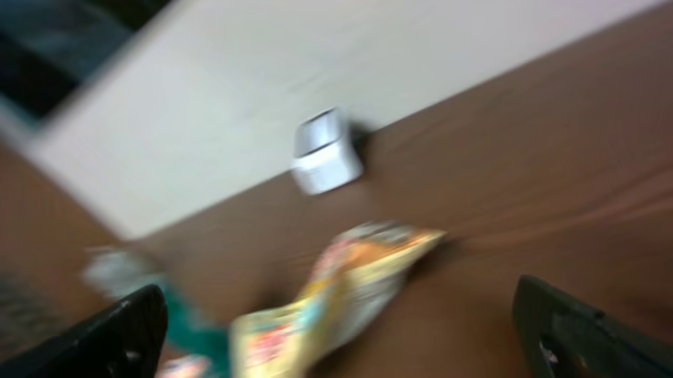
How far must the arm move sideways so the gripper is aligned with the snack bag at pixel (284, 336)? That's 0.036 meters left.
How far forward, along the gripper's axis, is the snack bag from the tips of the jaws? Roughly 0.107 meters ahead of the tips.
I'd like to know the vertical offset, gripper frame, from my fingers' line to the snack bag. You need 0.129 meters down.
